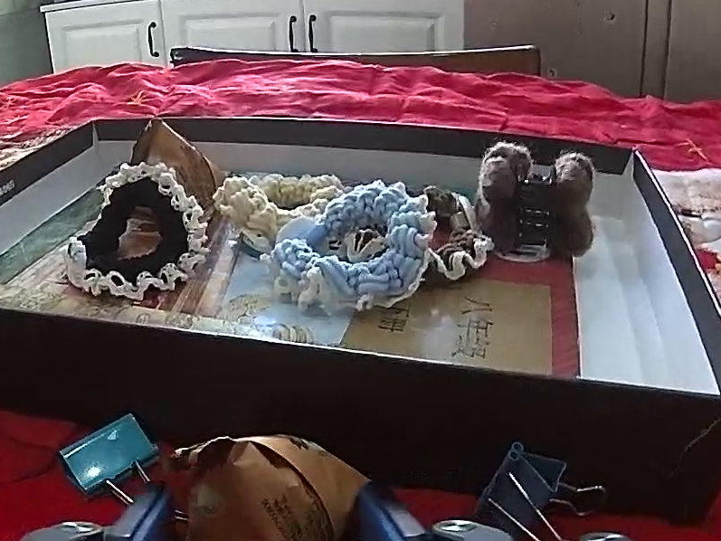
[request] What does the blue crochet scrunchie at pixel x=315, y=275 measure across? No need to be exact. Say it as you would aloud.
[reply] Sixty-five millimetres
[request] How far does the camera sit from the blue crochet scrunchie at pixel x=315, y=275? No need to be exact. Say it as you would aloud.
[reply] Two hundred thirty-eight millimetres
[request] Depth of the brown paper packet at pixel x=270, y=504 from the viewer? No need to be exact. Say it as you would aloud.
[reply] One hundred thirty-four millimetres
